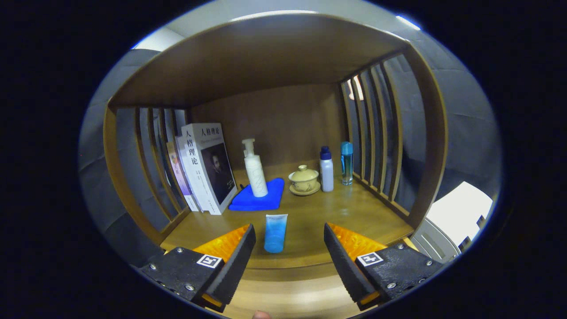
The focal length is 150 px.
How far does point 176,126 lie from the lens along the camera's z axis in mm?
332

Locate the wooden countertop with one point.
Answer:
(336, 212)

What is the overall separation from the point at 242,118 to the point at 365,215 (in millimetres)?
453

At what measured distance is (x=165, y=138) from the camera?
27.7 centimetres

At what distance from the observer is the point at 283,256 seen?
0.191 metres

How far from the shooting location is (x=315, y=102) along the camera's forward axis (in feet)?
1.367

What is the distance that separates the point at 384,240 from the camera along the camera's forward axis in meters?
0.171

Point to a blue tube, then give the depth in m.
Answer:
[275, 232], 0.217 m

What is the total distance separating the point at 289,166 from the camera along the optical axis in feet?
1.578

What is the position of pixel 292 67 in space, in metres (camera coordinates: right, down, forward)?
(0.012, -0.245, 0.248)

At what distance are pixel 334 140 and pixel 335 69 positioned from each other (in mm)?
265

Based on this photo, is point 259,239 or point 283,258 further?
point 259,239

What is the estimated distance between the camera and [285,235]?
0.797 ft

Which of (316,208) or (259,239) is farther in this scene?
(316,208)

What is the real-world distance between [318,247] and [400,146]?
250 mm

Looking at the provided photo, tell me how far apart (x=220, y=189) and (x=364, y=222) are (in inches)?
14.16

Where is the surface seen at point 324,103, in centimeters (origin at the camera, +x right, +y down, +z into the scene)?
(12.2, -22.9, 41.8)

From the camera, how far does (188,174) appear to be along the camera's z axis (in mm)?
301
